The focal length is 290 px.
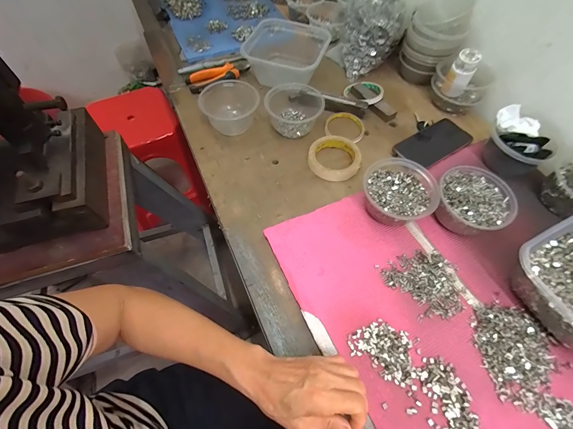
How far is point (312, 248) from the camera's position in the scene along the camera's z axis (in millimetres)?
451

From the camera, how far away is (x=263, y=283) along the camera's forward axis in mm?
433

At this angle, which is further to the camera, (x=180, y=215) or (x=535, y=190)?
(x=180, y=215)

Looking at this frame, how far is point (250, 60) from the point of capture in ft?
1.94

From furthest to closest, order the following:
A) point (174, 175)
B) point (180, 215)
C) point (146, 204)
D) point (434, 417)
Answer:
point (174, 175) > point (180, 215) > point (146, 204) > point (434, 417)

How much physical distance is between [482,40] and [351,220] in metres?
0.47

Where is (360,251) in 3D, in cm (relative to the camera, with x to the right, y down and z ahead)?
(11.6, 5.9, 45.1)

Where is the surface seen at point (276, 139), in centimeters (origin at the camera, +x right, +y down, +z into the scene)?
(-2.0, -15.6, 59.6)

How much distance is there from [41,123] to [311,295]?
49.5 centimetres

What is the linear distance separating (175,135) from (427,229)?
81.7cm

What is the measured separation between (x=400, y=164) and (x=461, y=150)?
0.595ft

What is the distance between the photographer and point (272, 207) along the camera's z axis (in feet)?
1.65

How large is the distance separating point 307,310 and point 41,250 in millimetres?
465

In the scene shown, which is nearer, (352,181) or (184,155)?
(352,181)

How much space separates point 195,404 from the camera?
0.48 m

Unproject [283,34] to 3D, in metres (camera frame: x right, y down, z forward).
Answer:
(-0.008, -0.443, 0.700)

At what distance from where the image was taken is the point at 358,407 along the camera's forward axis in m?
0.29

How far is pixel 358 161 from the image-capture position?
1.744ft

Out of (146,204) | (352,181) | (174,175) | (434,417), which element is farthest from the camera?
(174,175)

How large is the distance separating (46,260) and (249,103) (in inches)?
18.57

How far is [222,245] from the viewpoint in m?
1.16

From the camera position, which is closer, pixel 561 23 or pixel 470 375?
pixel 470 375

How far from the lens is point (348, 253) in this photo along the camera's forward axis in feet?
1.48
